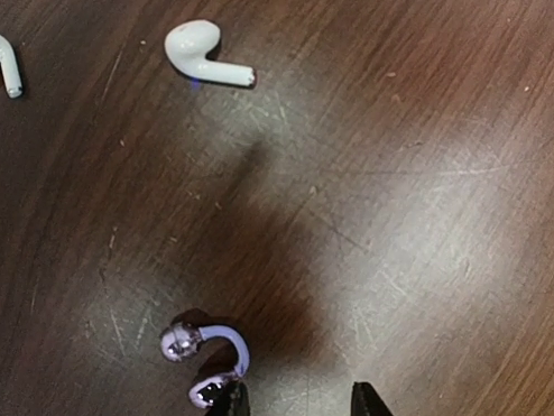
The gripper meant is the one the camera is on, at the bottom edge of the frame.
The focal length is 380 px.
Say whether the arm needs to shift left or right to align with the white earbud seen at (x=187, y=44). Left, that's it.
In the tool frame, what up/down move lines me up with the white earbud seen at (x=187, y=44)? Go 88 mm up.
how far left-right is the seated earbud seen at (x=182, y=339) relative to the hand About 39 mm to the left.
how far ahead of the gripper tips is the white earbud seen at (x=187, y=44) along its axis It's 56 mm.
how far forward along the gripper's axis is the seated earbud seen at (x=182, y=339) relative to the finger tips Around 25 mm forward.
